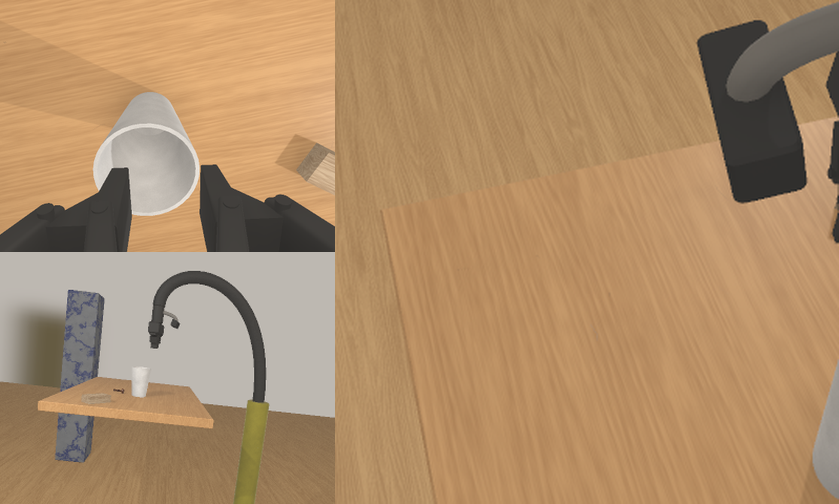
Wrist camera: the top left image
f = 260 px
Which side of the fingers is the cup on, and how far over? left: 1.2 cm
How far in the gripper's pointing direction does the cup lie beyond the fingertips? 15.2 cm
